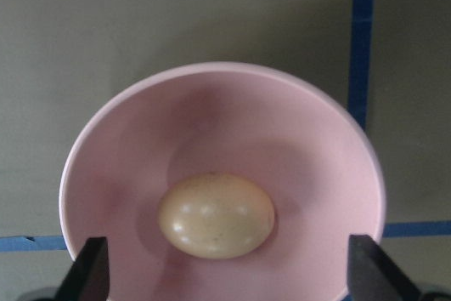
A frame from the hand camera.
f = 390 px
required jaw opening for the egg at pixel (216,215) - 58 mm.
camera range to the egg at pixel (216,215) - 190 mm.
